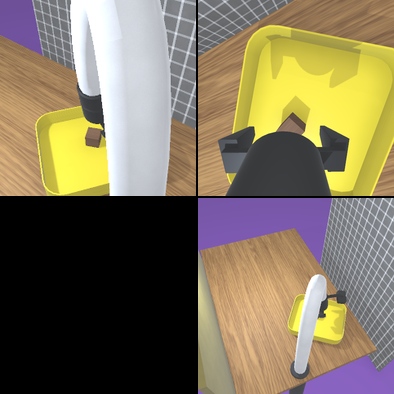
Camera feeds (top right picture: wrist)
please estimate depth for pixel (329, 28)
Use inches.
7.9 in.
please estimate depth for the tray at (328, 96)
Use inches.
8.4 in.
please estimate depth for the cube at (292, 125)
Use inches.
7.7 in.
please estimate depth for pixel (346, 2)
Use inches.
7.6 in.
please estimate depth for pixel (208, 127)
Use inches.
10.3 in.
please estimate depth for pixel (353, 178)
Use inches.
9.0 in.
